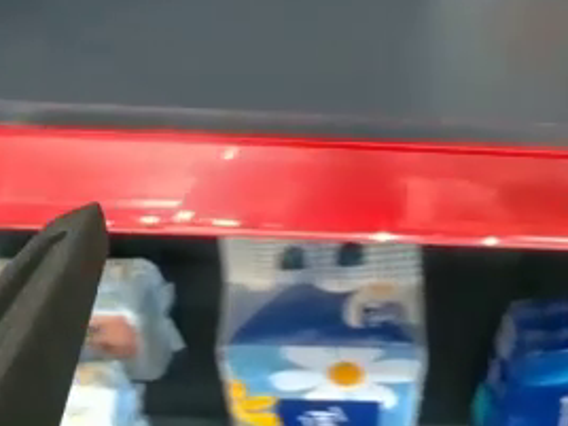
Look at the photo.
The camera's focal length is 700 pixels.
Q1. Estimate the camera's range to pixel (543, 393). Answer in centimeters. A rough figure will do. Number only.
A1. 54

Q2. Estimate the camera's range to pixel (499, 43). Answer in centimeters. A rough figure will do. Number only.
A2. 30

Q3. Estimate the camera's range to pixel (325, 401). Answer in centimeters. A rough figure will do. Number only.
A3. 49

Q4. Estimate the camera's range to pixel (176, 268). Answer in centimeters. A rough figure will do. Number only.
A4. 76

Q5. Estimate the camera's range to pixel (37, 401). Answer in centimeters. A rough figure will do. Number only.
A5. 10

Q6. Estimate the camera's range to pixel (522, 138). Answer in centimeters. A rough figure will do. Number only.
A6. 26

